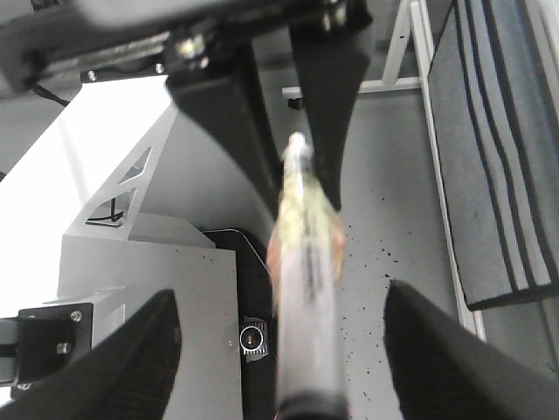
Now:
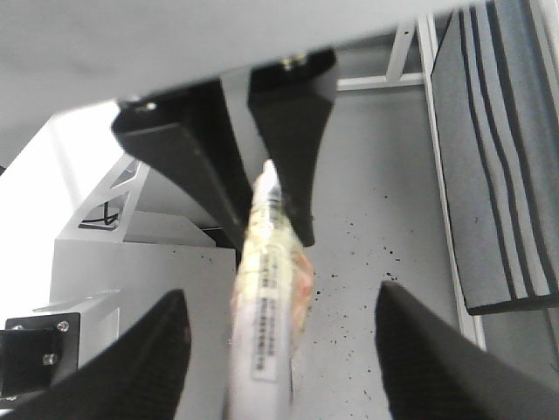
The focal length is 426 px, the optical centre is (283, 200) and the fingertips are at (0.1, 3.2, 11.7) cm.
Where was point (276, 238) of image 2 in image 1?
[311, 197]
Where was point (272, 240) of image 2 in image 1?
[308, 198]
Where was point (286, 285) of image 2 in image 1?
[325, 238]
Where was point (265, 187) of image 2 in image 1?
[295, 154]
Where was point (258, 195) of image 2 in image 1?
[289, 161]
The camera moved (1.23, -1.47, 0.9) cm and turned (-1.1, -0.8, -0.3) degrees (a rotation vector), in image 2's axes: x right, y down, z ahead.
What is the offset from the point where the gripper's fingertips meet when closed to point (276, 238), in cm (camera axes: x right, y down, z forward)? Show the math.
Same point in image 1: (311, 197)
Lens distortion: small
Without the rotation = (311, 197) rotated by (1.1, 0.8, 0.3) degrees = (317, 189)
Disparity in y = 189 − 238 = -49 px
Pixels from centre = 189 − 200 = -11 px
Depth = (focal length × move down − pixels from centre × move ahead) ÷ disparity = (426 × (-1.47) − (-11) × 0.9) ÷ (-49) = (-626.22 − (-9.9)) ÷ (-49) = -616.32 ÷ (-49) = 12.6 cm
Right of the camera = (x − centre x) × depth ÷ focal length = (276 − 283) × 12.6 ÷ 426 = -0.2 cm
Down from the camera = (y − centre y) × depth ÷ focal length = (238 − 200) × 12.6 ÷ 426 = 1.1 cm
From the fingertips = (right, down, depth) − fingertips = (-0.2, 1.1, 12.6) − (0.1, 3.2, 11.7) = (-0.3, -2.1, 0.9) cm
Between the fingers? no
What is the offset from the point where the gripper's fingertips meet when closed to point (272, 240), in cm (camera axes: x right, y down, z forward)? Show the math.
Same point in image 1: (308, 198)
Lens distortion: small
Without the rotation = (308, 198) rotated by (1.1, 0.8, 0.3) degrees = (314, 190)
Disparity in y = 190 − 240 = -50 px
Pixels from centre = 190 − 200 = -10 px
Depth = (focal length × move down − pixels from centre × move ahead) ÷ disparity = (426 × (-1.47) − (-10) × 0.9) ÷ (-50) = (-626.22 − (-9)) ÷ (-50) = -617.22 ÷ (-50) = 12.3 cm
Right of the camera = (x − centre x) × depth ÷ focal length = (272 − 283) × 12.3 ÷ 426 = -0.3 cm
Down from the camera = (y − centre y) × depth ÷ focal length = (240 − 200) × 12.3 ÷ 426 = 1.2 cm
From the fingertips = (right, down, depth) − fingertips = (-0.3, 1.2, 12.3) − (0.1, 3.2, 11.7) = (-0.4, -2.0, 0.6) cm
Between the fingers? maybe
